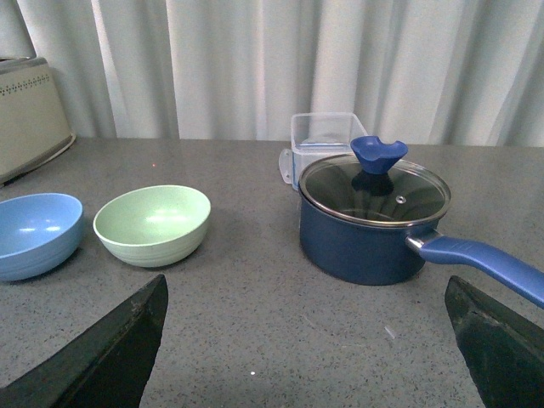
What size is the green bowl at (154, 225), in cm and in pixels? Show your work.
Physical span ≈ 12.5 cm
Edges: (93, 226), (206, 226)
Span in pixels = 206 - 93 = 113 px
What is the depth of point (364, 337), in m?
0.315
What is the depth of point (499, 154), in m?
0.704
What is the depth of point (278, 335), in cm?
31.6
